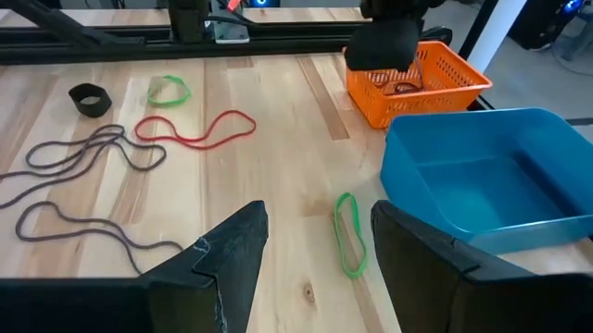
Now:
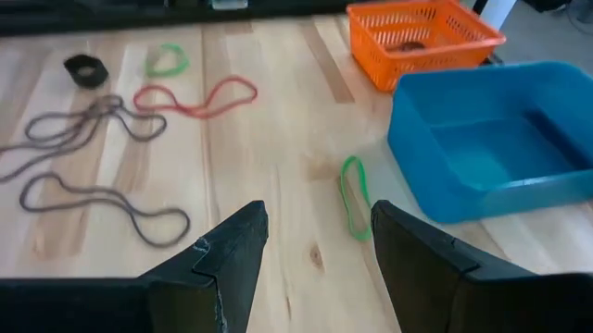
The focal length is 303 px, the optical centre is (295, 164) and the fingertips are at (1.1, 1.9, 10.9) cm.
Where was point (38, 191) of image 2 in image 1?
[34, 219]
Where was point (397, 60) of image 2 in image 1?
[390, 100]
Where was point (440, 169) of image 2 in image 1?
[429, 208]
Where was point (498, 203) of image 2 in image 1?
[486, 245]
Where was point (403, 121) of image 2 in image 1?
[396, 160]
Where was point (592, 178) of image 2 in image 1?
[577, 223]
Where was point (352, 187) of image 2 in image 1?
[346, 223]
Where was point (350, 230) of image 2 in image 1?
[342, 267]
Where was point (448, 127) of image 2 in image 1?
[438, 165]
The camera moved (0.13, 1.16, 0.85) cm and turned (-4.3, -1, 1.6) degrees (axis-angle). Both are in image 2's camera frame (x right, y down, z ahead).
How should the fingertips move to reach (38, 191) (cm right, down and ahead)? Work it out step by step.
Same point in image 1: (34, 219)
Lens distortion: small, but the parallax is too slight for a reliable depth
Estimated depth ≈ 25.3 cm
Right of the camera ≈ -21.8 cm
Down from the camera ≈ 2.3 cm
Offset = (right, down, depth) - fingertips = (-21.8, 2.3, 25.3) - (1.1, 1.9, 10.9) = (-22.9, 0.4, 14.4) cm
If I closed now, would that point be between the fingertips? no
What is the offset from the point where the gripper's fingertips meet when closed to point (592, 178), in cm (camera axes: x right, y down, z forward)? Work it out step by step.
Same point in image 1: (577, 223)
Lens distortion: small
Corrected for the turn = (577, 223) rotated by (4.3, 1, -1.6) degrees = (585, 193)
Shift in y = 193 - 178 = 15 px
Pixels from centre = 193 - 164 = 29 px
Depth = (focal length · move down - pixels from centre · move ahead) / shift = (303 · 1.16 - 29 · 0.85) / 15 = (351.48 - 24.65) / 15 = 326.83 / 15 = 21.8 cm
Right of the camera ≈ 21.7 cm
Down from the camera ≈ 1.0 cm
Offset = (right, down, depth) - fingertips = (21.7, 1.0, 21.8) - (1.1, 1.9, 10.9) = (20.6, -0.9, 10.9) cm
If I closed now, would that point be between the fingertips? no
